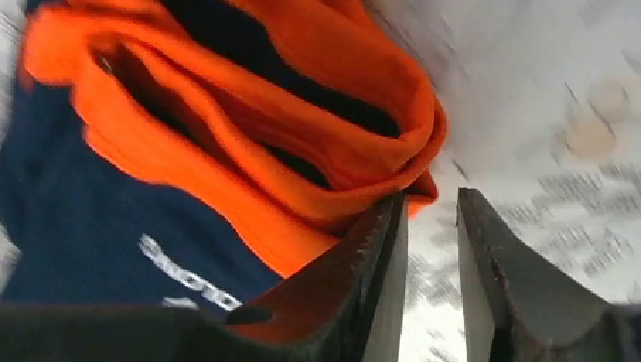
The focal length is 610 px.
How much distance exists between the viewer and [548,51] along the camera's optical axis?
0.129 metres

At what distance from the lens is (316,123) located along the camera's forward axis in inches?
5.22

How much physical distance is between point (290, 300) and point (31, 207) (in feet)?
0.415

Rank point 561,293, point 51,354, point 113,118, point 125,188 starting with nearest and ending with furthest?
point 51,354, point 561,293, point 113,118, point 125,188

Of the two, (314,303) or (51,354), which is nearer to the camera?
(51,354)

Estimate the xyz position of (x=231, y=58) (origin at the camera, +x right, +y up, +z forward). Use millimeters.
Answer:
(-20, 28, 144)

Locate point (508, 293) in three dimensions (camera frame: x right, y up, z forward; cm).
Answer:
(2.6, -1.5, 8.1)

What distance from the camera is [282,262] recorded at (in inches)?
5.79

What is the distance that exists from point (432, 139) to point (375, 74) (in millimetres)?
20

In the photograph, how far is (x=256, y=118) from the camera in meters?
0.135

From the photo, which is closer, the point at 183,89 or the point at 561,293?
the point at 561,293

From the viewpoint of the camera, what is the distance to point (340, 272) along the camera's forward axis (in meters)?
0.095

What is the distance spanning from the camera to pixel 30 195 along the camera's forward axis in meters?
0.187

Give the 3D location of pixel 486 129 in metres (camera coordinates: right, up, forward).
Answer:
(0.041, 0.013, 0.147)

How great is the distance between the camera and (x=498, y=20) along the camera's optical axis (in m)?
0.129

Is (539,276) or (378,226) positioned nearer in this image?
(539,276)

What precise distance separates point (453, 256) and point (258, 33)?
8.5 cm

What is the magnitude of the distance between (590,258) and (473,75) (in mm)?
63

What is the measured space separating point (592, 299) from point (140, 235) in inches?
4.84

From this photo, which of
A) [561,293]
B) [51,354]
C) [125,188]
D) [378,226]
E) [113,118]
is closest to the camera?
[51,354]

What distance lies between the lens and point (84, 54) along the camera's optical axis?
0.137 m

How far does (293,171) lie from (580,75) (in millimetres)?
68

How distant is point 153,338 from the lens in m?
0.037
